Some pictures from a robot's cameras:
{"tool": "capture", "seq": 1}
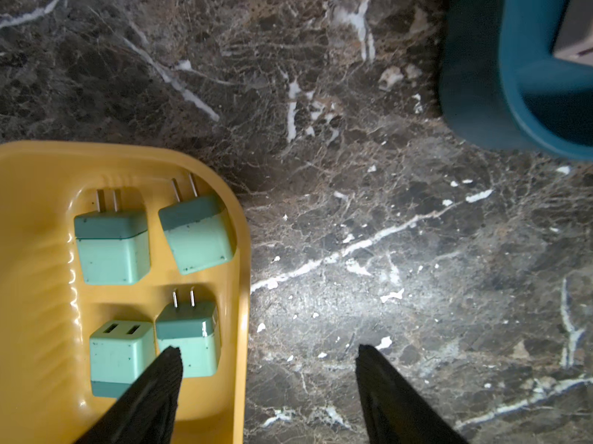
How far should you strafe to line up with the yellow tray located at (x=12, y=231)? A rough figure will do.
The horizontal offset in the image from the tool tip to the yellow tray located at (x=12, y=231) is 16 centimeters to the left.
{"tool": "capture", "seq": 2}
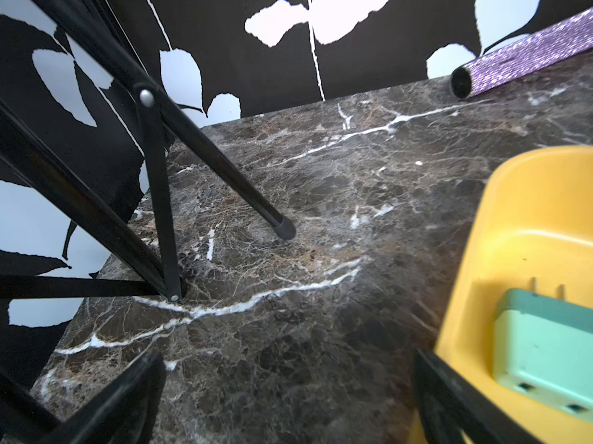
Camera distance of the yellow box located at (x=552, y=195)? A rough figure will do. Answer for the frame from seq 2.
In camera coordinates, the yellow box located at (x=552, y=195) has a depth of 17 centimeters.
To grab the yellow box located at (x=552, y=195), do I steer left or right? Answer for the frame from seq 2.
With respect to the fingers, the yellow box located at (x=552, y=195) is located on the right.
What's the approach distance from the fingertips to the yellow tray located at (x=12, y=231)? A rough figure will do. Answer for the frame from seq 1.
The axial distance from the jaws to the yellow tray located at (x=12, y=231) is 8 centimeters.
